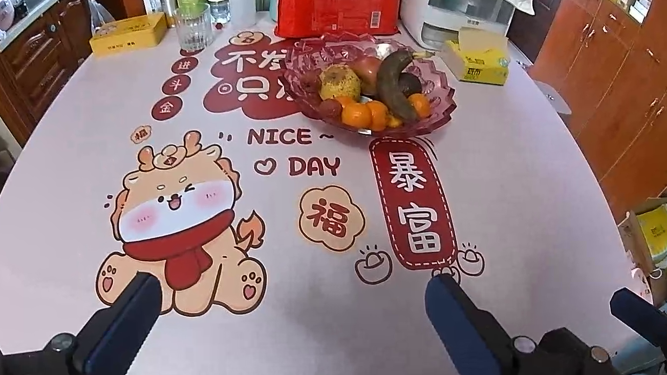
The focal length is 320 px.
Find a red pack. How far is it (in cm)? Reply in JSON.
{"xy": [336, 6], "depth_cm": 58.2}
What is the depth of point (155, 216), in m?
0.375
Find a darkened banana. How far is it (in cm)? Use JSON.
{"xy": [392, 83], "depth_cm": 42.0}
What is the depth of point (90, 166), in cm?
42.2
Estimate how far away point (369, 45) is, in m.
0.527
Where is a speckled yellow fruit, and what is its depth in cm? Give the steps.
Position in the image: (339, 83)
Opposite edges: (320, 81), (361, 81)
Size in pixels = 361 − 320 = 41 px
Physical size ≈ 6.2 cm
Depth = focal length × physical size ÷ size in pixels = 320 × 6.2 ÷ 41 = 48.4 cm
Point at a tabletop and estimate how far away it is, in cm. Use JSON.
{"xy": [522, 172], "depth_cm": 42.9}
